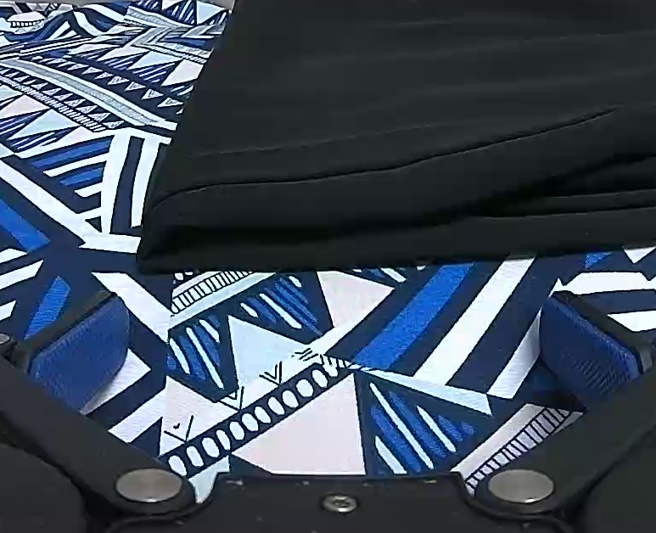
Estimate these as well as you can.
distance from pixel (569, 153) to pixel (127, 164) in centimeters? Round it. 16 cm
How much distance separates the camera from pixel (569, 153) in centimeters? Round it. 18 cm
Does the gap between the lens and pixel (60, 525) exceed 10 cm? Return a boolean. false
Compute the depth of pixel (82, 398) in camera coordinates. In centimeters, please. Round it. 13 cm
